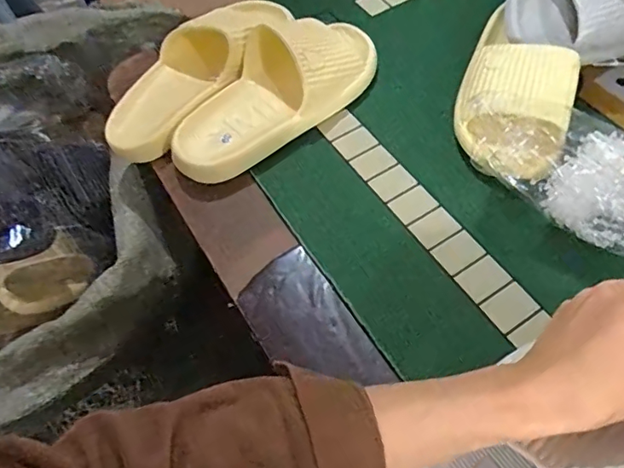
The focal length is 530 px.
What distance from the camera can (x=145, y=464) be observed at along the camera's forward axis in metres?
0.269

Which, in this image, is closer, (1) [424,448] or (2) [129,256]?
(1) [424,448]

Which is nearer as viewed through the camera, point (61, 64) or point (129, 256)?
point (129, 256)

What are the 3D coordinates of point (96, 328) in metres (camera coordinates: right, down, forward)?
(-0.197, 0.086, 0.500)

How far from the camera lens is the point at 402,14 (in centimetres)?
64.4

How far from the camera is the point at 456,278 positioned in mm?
426

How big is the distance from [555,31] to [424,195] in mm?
228

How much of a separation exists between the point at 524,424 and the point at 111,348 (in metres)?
0.378

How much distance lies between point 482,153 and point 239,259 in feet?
0.743

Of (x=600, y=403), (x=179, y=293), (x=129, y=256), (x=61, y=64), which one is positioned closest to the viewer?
(x=600, y=403)

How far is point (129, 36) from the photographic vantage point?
2.273ft

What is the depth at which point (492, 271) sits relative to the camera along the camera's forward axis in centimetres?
42.6

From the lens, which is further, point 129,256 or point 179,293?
point 179,293

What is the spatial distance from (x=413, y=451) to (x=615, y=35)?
43.5 centimetres

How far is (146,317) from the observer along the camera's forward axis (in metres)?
0.594

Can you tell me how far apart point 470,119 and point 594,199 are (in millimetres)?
141

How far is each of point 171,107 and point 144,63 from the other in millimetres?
99

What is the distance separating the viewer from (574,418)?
275 millimetres

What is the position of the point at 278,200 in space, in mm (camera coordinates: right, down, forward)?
(-30, -30, 480)

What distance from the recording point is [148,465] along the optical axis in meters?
0.270

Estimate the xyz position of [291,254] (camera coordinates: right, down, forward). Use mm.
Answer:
(-17, 18, 461)

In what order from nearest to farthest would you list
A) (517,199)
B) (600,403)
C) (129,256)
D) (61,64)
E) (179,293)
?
(600,403) → (517,199) → (129,256) → (179,293) → (61,64)

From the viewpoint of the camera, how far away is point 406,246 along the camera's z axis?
0.449 metres
